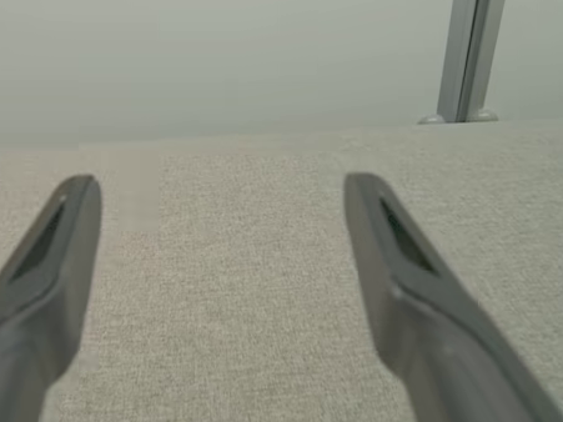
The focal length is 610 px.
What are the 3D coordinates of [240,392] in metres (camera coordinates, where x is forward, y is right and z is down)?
(0.262, -0.017, 0.075)

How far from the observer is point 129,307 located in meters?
0.304

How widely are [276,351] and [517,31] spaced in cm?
65.0

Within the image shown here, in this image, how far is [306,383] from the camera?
266 mm

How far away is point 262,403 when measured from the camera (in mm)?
258

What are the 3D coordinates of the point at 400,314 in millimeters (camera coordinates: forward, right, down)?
(82, 15, 13)

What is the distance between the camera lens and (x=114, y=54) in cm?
71.6

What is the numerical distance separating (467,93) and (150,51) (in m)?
0.420

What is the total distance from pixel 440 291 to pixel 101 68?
0.710m

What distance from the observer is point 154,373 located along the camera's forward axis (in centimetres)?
27.0

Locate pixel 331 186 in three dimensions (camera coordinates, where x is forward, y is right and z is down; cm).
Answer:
(40.6, 3.4, -1.8)

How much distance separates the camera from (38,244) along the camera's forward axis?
8.6cm

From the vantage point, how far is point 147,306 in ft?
0.996

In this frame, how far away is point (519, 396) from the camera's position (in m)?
0.068

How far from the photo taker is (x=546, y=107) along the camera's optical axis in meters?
0.841

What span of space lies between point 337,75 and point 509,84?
0.780 ft
